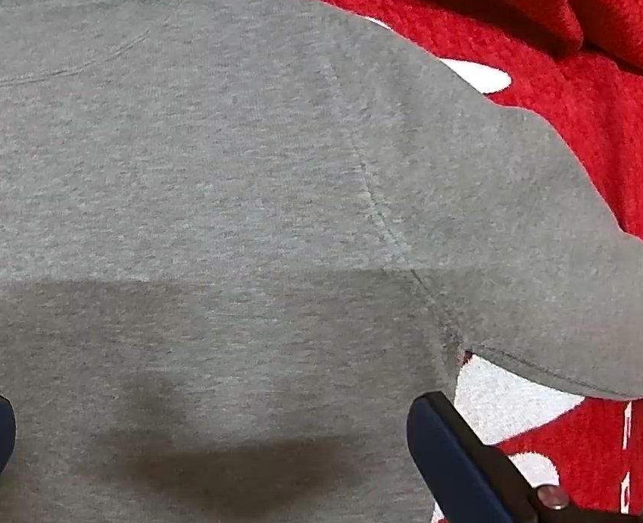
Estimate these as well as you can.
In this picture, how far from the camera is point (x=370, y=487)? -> about 18.9 cm
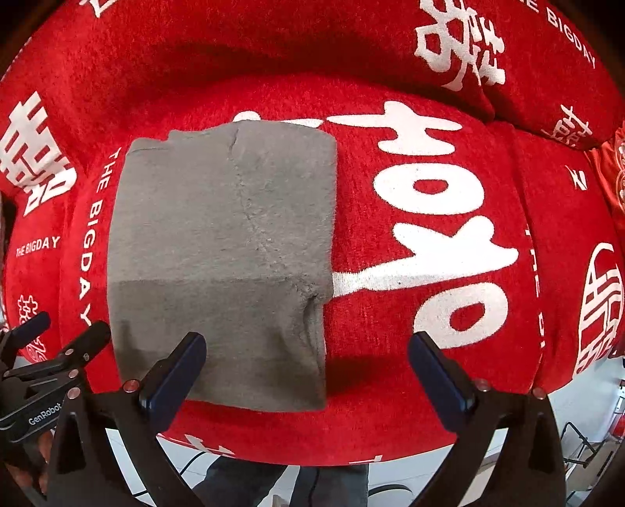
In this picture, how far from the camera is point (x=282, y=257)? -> about 17.5 cm
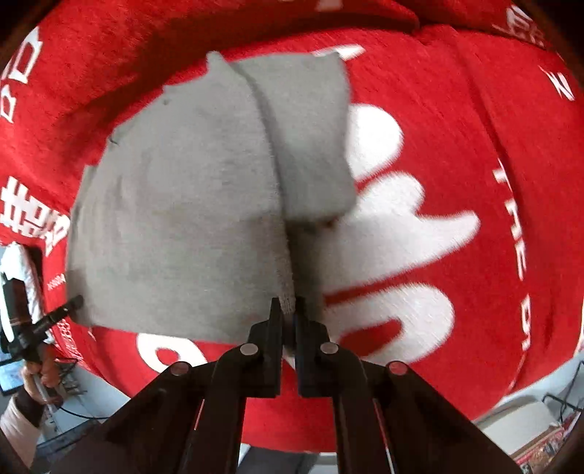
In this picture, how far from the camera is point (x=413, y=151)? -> about 12.4 cm
